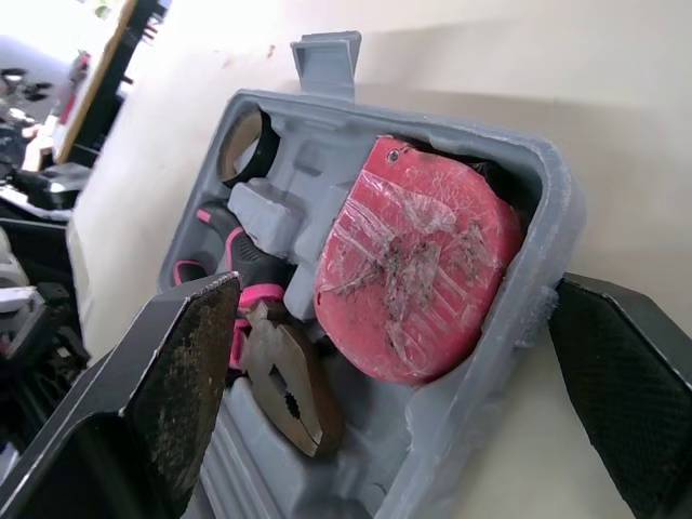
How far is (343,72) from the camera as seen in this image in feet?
0.476

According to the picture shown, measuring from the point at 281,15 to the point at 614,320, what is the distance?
261mm

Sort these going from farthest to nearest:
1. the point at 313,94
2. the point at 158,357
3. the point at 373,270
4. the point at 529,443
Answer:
1. the point at 313,94
2. the point at 373,270
3. the point at 529,443
4. the point at 158,357

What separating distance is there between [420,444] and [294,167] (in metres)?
0.125

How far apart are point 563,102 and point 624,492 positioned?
0.083 m

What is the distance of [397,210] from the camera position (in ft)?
0.359

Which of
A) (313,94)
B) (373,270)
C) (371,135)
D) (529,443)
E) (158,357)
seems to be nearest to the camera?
(158,357)

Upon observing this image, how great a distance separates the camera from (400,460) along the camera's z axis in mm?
105

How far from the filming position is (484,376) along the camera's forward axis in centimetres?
8.1

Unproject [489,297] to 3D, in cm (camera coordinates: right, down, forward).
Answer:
(2.8, 0.8, 8.5)

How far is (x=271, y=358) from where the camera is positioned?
139 millimetres

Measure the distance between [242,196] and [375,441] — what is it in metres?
0.119

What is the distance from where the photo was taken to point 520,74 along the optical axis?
0.112 metres

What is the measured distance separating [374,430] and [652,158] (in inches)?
3.58

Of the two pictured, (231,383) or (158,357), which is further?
(231,383)

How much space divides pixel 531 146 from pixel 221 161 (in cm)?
16.3

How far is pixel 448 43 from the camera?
0.450 ft

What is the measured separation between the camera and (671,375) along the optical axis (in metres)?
0.059

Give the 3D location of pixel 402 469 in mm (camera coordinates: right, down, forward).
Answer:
(12, 45, 90)

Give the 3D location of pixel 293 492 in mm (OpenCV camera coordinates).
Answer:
(-16, 66, 118)

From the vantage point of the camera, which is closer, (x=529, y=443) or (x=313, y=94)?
(x=529, y=443)

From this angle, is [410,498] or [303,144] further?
[303,144]

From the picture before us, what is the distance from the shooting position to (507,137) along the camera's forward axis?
0.298 feet
